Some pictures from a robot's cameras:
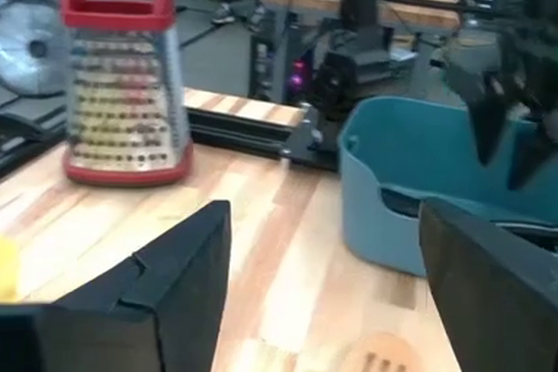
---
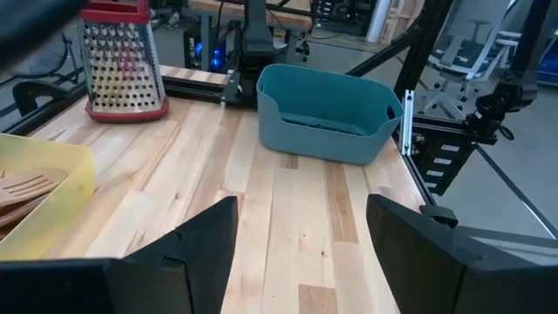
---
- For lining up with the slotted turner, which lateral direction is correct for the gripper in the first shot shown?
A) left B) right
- B
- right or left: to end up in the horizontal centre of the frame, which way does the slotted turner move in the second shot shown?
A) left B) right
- B
